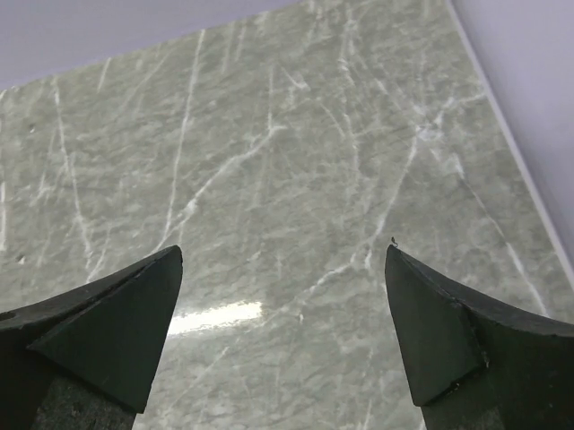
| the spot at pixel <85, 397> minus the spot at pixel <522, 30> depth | -11.3 in |
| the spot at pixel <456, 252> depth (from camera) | 14.1 in |
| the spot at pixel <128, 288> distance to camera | 4.1 in |
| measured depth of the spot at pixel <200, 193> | 16.9 in |
